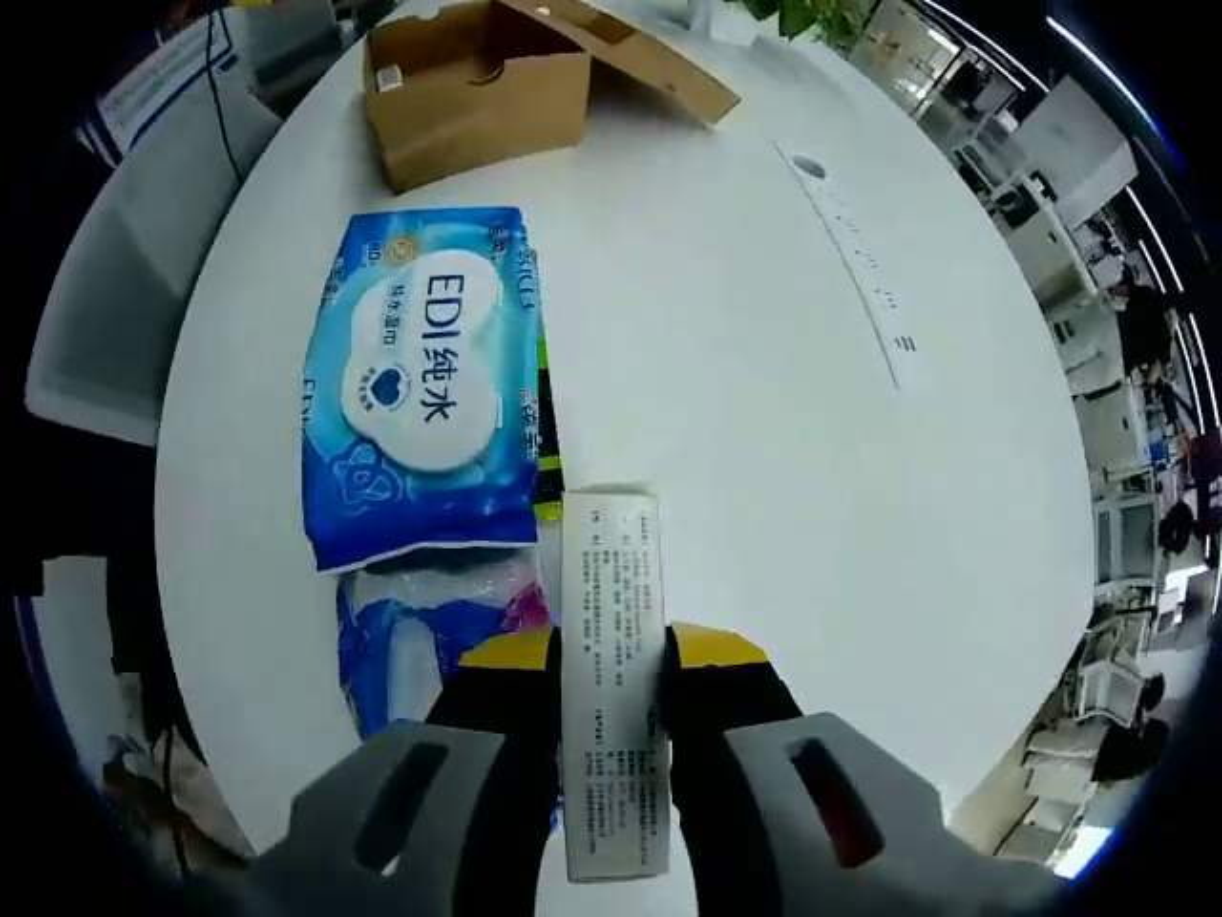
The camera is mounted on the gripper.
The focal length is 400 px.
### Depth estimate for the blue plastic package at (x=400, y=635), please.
Depth: 12.0 centimetres.

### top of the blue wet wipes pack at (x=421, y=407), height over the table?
It reaches 4.5 centimetres.

